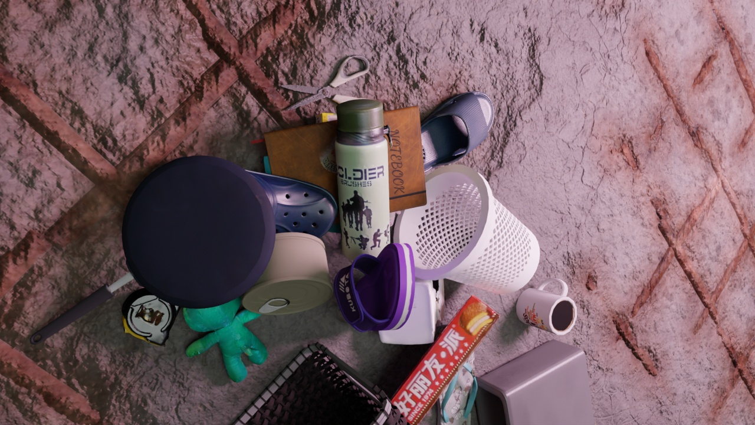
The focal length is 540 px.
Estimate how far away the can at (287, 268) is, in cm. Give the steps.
Edge pixels: (243, 295), (331, 295)
Real span across the line of sight: about 12.7 cm
Apparent span = 331 - 243 = 88 px
Depth = focal length * real span / apparent span = 540 * 12.7 / 88 = 77.9 cm
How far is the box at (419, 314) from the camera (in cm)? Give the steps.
Edge pixels: (378, 331), (435, 331)
Real span across the line of sight: about 9.9 cm
Apparent span = 435 - 378 = 57 px
Depth = focal length * real span / apparent span = 540 * 9.9 / 57 = 93.8 cm
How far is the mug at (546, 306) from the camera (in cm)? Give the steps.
Edge pixels: (515, 306), (576, 307)
Real span across the line of sight: about 12.1 cm
Apparent span = sqrt((576 - 515)^2 + (307 - 306)^2) = 61 px
Depth = focal length * real span / apparent span = 540 * 12.1 / 61 = 107.1 cm
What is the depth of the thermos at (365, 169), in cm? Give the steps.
Edge pixels: (359, 99), (361, 254)
Real span across the line of sight: about 22.7 cm
Apparent span = sqrt((361 - 359)^2 + (254 - 99)^2) = 155 px
Depth = focal length * real span / apparent span = 540 * 22.7 / 155 = 79.1 cm
